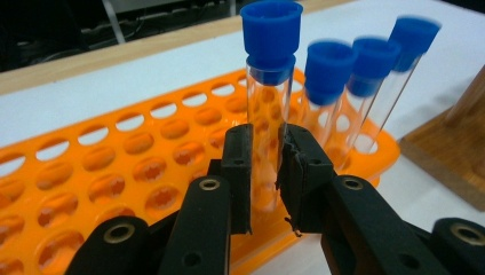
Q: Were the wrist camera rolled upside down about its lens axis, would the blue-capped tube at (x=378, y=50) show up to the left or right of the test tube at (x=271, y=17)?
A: Left
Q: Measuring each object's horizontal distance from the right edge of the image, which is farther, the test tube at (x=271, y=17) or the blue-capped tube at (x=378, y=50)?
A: The test tube
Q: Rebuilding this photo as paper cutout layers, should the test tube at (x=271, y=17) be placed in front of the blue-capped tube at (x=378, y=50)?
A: Yes
